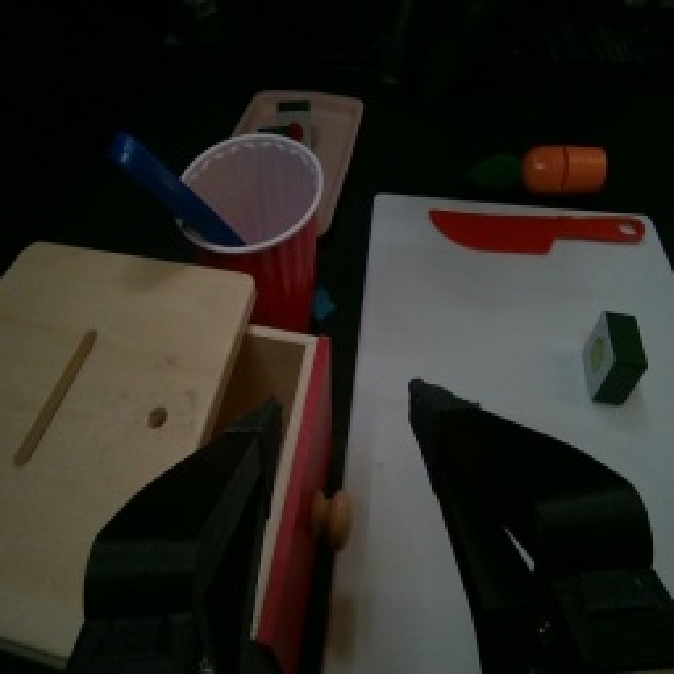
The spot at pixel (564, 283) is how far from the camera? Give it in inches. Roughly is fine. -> 13 in
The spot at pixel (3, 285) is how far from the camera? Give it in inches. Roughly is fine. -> 8 in
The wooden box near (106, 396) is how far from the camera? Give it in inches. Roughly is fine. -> 7 in
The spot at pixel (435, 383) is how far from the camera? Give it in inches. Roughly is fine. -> 11 in
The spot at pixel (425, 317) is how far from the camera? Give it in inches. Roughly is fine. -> 13 in
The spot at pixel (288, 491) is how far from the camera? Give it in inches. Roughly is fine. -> 6 in
